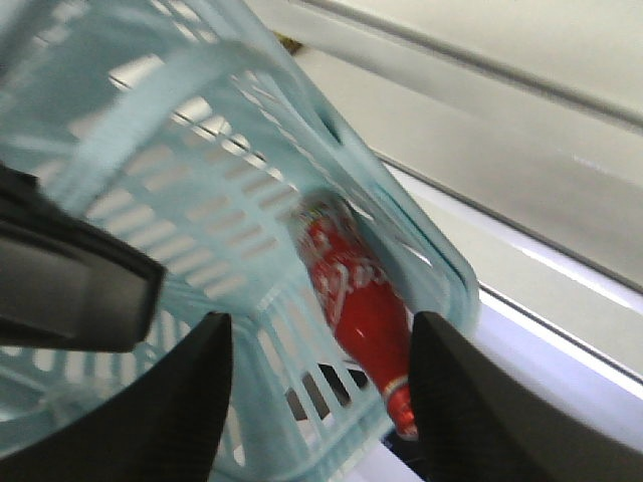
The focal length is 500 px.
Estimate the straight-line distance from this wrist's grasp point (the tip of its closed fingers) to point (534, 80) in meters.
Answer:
0.18

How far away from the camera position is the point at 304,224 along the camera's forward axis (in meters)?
0.34

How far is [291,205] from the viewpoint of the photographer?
376mm

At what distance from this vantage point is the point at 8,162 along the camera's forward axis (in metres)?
0.28

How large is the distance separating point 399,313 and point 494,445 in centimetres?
19.4

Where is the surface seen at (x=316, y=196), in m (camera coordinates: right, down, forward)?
(-0.003, -0.021, 0.350)

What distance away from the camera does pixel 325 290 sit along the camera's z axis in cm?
29.9

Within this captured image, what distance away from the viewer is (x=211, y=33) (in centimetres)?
22.1

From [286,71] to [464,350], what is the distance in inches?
5.31

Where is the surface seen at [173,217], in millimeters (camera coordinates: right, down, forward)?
(-109, -6, 365)

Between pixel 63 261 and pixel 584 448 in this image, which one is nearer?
pixel 584 448

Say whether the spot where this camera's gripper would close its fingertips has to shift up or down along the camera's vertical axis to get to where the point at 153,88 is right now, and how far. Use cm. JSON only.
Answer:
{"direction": "up", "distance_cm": 6.0}

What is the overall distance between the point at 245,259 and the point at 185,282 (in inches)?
2.01

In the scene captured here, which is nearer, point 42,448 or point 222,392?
point 42,448

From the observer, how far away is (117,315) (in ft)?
0.38

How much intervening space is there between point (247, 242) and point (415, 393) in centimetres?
30.1

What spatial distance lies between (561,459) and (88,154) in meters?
0.10

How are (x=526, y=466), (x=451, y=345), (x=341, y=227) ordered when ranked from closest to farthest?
1. (x=526, y=466)
2. (x=451, y=345)
3. (x=341, y=227)

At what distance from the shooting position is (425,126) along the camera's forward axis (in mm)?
550

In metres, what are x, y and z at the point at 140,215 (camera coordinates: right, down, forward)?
(-0.129, -0.007, 0.356)

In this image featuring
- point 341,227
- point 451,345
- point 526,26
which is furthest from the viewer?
point 341,227

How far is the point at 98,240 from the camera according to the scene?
0.374ft

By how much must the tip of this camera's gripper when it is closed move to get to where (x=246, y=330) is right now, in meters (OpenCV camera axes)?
(-0.058, 0.052, 0.267)

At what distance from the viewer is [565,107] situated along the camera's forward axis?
229 mm

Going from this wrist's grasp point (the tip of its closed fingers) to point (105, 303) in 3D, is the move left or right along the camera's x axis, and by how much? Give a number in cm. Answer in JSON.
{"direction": "left", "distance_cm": 5.0}

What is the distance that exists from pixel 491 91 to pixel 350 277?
126 mm

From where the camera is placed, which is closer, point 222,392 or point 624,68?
point 222,392
